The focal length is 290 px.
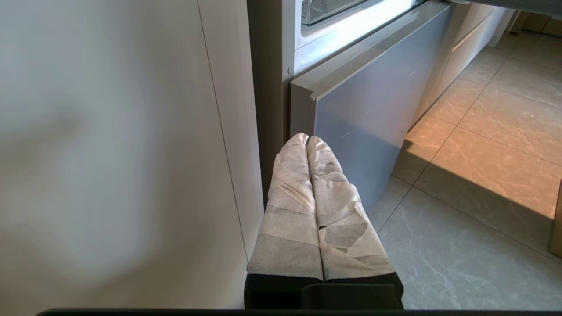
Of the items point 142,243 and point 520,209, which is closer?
point 142,243

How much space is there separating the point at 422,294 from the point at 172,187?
96.5 centimetres

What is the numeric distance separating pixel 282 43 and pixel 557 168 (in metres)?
1.652

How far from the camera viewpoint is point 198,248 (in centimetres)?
46.3

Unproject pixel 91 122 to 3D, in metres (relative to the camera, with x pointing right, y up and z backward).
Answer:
(-0.158, 0.034, -0.239)

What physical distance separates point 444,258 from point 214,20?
1131 mm

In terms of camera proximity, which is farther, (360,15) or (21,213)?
(360,15)

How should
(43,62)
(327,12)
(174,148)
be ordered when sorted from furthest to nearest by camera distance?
(327,12) > (174,148) > (43,62)

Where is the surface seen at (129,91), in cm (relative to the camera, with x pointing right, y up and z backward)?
(-13.3, 6.3, -25.2)

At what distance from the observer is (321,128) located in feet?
1.392

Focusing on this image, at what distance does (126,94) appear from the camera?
0.826ft

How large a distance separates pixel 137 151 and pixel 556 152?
1902 millimetres

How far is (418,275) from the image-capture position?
100.8cm

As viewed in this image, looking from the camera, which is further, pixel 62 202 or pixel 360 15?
pixel 360 15

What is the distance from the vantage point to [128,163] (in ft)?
0.938

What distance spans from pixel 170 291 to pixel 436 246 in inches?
39.34

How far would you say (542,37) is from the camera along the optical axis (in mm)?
2318

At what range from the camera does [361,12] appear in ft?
1.635

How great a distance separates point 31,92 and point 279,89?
0.277 meters

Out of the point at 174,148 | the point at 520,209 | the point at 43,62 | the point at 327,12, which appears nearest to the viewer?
the point at 43,62

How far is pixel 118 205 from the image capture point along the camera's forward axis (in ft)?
0.981

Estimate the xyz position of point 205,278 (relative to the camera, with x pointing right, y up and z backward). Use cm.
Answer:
(-13.8, -21.7, -52.9)

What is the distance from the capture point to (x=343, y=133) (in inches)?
20.14
